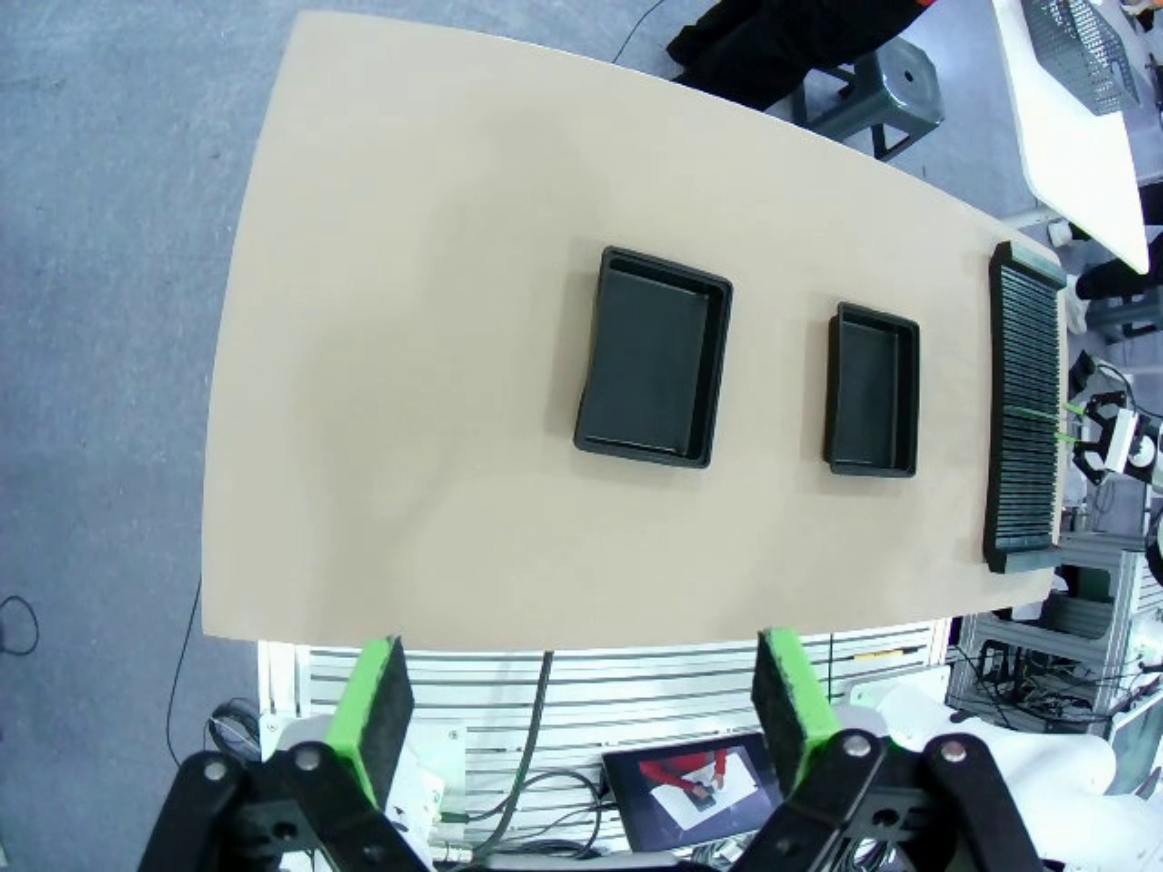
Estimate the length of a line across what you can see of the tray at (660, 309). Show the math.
True size ≈ 12.6 cm
Edge pixels: (593, 348), (721, 368)
Apparent size = √((721 - 593)² + (368 - 348)²) = 130 px
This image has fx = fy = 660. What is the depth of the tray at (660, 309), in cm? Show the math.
Distance = focal length × true size / apparent size = 660 × 12.6 / 130 = 64.0 cm
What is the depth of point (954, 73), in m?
2.100
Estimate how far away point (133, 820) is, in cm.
116.7
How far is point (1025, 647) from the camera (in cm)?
166.4
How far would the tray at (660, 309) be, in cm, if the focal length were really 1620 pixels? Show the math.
Distance = focal length × true size / apparent size = 1620 × 12.6 / 130 = 157.0 cm
